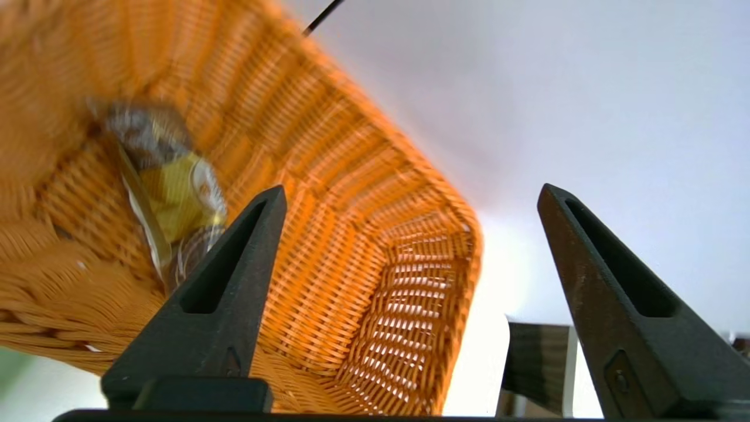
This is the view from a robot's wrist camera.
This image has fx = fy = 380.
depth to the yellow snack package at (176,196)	0.21 metres
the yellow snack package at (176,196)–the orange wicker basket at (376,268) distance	0.17 metres
